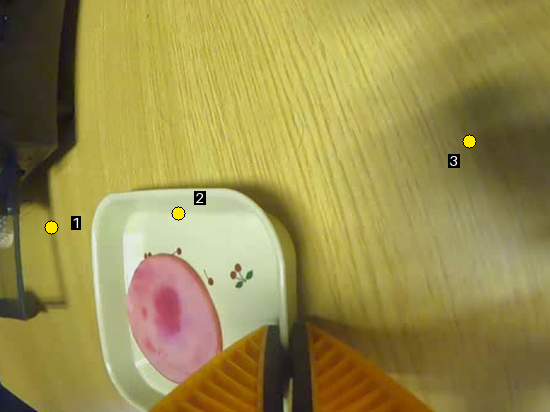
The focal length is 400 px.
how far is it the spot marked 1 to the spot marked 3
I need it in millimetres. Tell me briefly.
Measured in 3D, the distance from the spot marked 1 to the spot marked 3 is 358 mm.
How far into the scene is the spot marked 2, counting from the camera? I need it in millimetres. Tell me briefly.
In this image, the depth of the spot marked 2 is roughly 206 mm.
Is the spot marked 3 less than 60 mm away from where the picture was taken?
no
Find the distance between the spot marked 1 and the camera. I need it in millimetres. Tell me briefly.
The estimated depth of the spot marked 1 from the camera is 338 mm.
